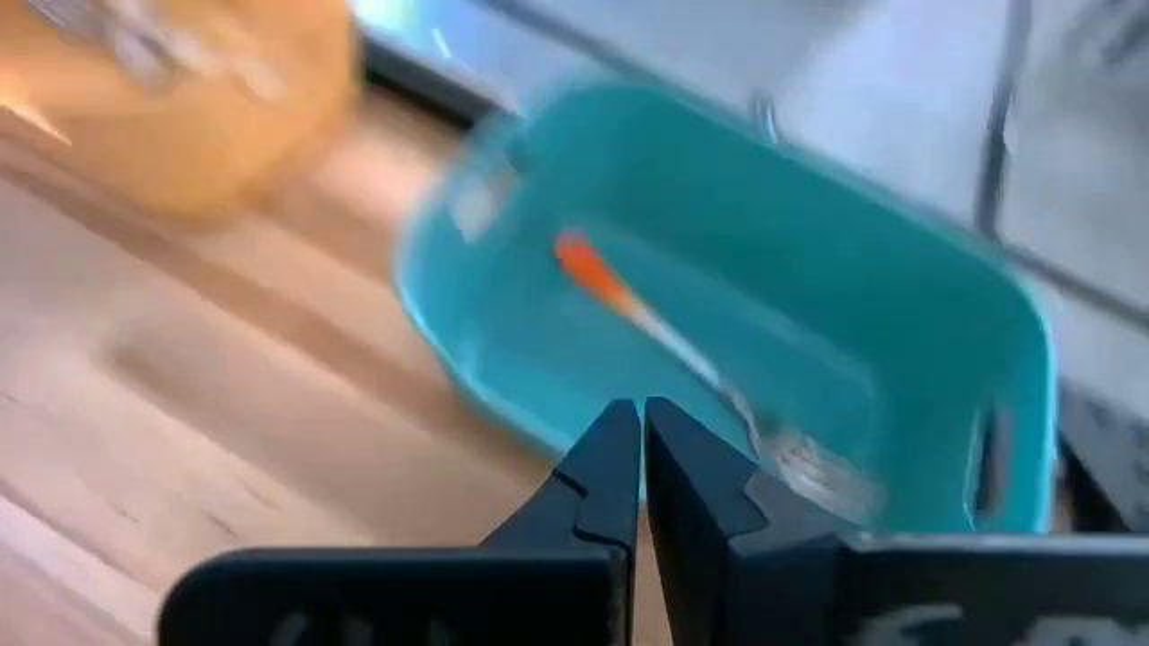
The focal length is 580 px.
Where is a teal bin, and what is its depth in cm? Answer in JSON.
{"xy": [848, 305], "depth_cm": 26.0}
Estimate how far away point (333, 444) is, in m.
0.22
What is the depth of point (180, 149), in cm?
21.0
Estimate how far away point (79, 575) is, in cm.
18.3
